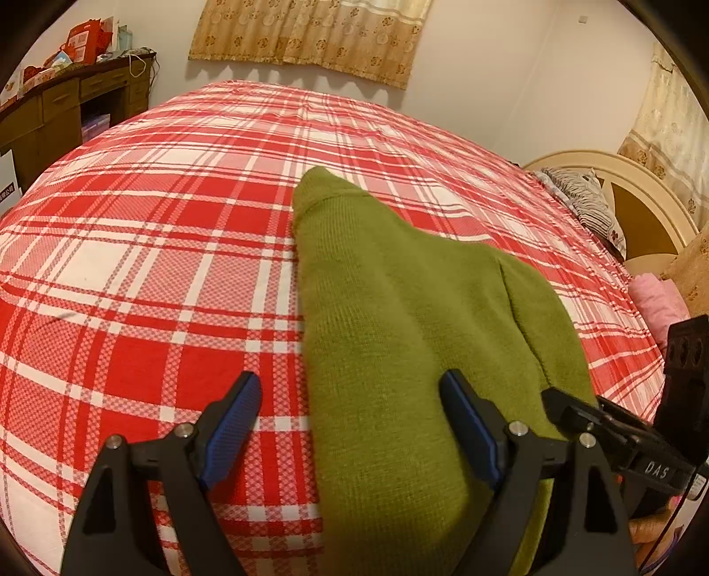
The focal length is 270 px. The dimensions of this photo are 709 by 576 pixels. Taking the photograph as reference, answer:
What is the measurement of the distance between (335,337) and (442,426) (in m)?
0.056

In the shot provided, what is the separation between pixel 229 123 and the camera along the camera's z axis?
32.2 centimetres

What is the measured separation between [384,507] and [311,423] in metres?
0.045

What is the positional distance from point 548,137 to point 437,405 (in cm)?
193.3

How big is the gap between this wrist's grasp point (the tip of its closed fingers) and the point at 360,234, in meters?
0.074

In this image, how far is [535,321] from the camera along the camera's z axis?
156 mm

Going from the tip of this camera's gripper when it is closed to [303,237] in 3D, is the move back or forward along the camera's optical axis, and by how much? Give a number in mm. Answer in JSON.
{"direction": "forward", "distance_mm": 25}

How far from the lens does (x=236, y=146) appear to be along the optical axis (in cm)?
26.1

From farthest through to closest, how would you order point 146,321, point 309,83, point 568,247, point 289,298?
point 309,83 > point 568,247 > point 289,298 > point 146,321

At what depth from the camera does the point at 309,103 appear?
565 millimetres

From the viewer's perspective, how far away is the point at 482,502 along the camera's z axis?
0.230 feet

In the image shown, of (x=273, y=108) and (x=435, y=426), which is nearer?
(x=435, y=426)

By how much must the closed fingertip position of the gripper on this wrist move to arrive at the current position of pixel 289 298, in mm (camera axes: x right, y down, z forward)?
(-30, -36, 12)

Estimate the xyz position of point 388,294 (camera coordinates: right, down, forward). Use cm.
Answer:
(2.1, -0.3, 12.8)

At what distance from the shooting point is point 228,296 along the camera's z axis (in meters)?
0.131

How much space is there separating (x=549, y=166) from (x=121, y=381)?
1.855 metres

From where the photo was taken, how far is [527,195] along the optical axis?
0.601 m

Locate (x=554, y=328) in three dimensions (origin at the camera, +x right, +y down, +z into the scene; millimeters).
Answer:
(154, 20, 154)

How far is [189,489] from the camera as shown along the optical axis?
0.150ft

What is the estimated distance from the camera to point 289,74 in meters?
1.230

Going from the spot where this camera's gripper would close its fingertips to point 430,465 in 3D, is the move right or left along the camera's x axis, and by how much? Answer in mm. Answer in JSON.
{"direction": "right", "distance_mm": 29}

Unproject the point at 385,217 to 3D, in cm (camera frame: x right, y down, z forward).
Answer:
(2.7, -5.5, 17.3)

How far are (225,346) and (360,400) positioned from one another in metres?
0.065

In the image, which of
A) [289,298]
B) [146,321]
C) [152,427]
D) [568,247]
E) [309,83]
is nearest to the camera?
[152,427]

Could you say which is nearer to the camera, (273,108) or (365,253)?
(365,253)

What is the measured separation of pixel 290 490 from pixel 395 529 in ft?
0.138

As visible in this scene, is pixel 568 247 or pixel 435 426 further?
pixel 568 247
